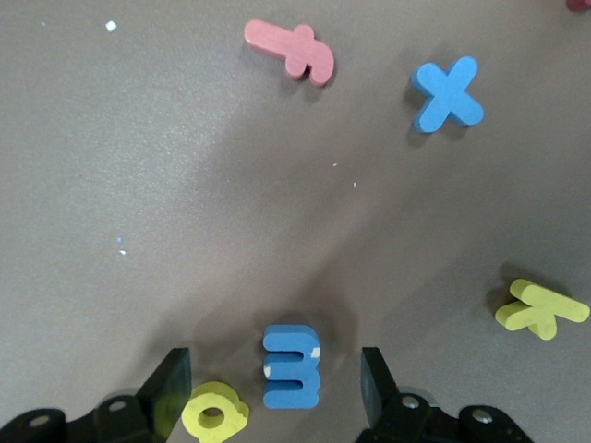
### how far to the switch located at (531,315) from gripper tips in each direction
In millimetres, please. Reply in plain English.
I can't spot any switch.

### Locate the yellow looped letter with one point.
(214,413)

